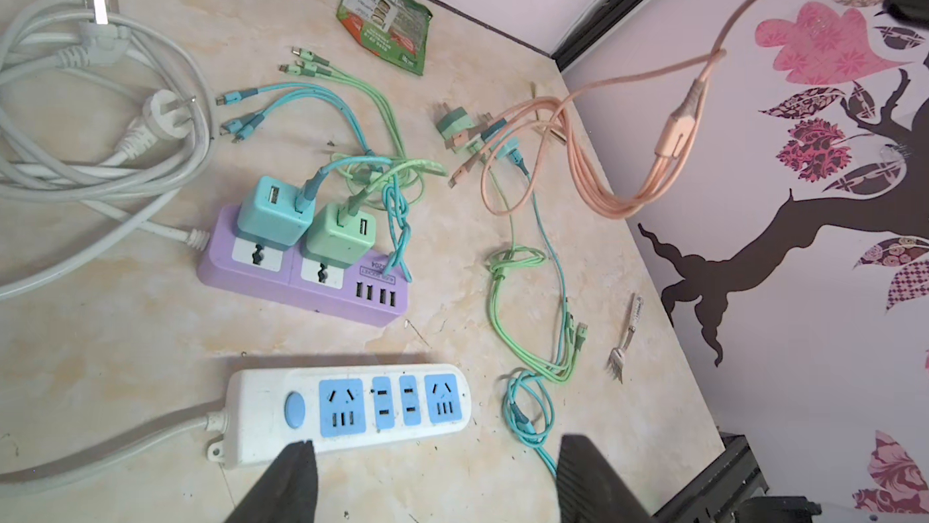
Is the green charger at (342, 233) rightward of where the gripper currently is?
a. Yes
b. No
b.
Determine the axial distance between the fingertips and the green charger at (342, 233).
a. 36.3 cm
b. 21.0 cm
b.
How far apart sideways are the gripper tips and the teal charger at (273, 212), and in what direction?
a. 10.0 cm left
b. 10.0 cm right
a.
Give the along-axis distance from the fingertip plane to the teal charger at (273, 212).
a. 6.3 cm
b. 19.6 cm
c. 3.6 cm
d. 11.1 cm
b.
